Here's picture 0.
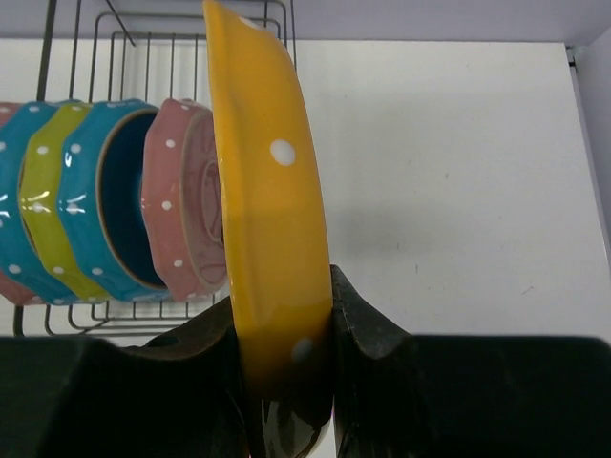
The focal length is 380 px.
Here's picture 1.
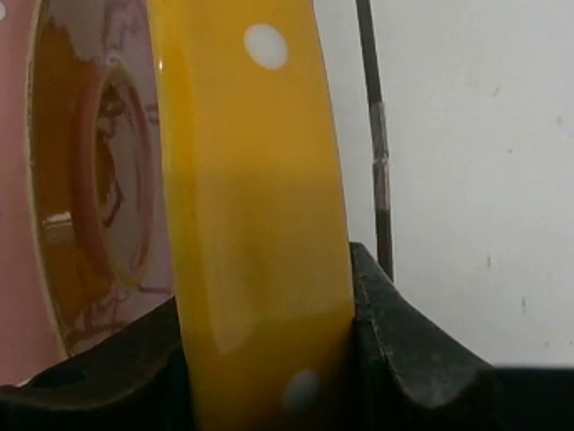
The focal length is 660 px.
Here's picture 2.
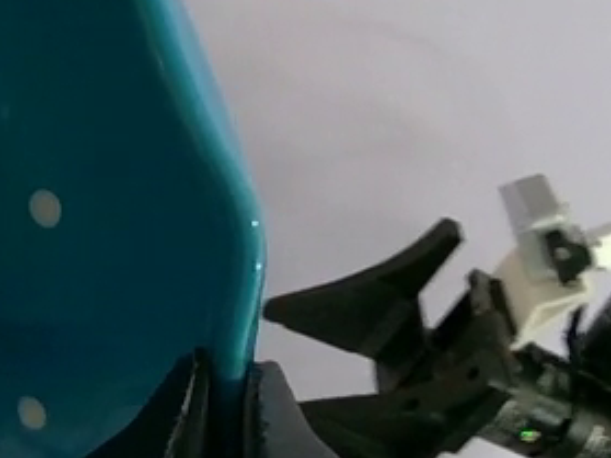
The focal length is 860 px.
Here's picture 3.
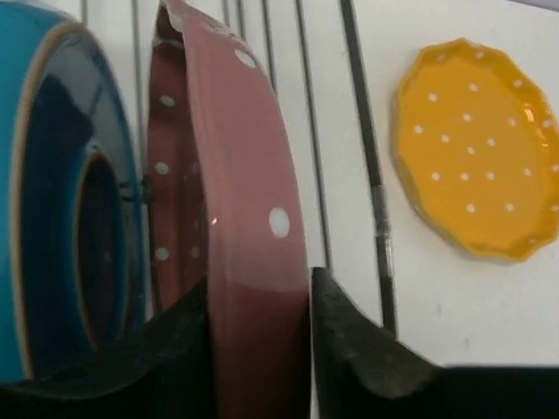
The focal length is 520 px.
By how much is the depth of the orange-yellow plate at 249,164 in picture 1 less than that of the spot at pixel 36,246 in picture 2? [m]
0.081 meters

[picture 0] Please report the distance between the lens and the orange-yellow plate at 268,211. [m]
roughly 0.080 meters

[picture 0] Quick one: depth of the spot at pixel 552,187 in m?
roughly 0.516 meters

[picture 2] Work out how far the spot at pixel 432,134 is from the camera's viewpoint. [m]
roughly 0.745 meters

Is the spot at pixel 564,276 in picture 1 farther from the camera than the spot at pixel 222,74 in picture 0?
yes

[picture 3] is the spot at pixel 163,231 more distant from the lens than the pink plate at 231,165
yes

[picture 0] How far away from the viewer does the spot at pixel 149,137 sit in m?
roughly 0.282 meters

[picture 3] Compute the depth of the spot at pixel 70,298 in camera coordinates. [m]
roughly 0.160 meters

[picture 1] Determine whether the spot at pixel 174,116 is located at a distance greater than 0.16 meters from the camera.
no

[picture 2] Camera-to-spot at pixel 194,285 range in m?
roughly 0.156 meters

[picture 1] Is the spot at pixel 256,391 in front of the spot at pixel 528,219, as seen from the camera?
yes

